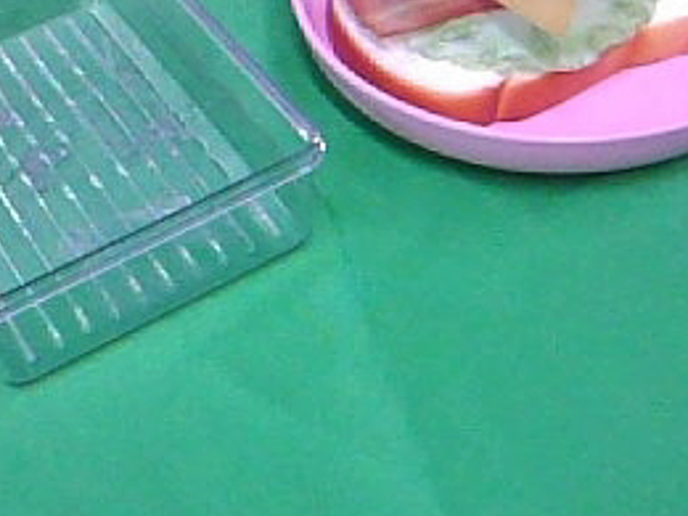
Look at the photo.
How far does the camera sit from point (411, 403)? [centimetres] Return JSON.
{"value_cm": 42.4}
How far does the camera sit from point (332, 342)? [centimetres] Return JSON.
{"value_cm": 44.1}
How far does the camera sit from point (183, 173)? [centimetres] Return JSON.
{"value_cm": 49.4}
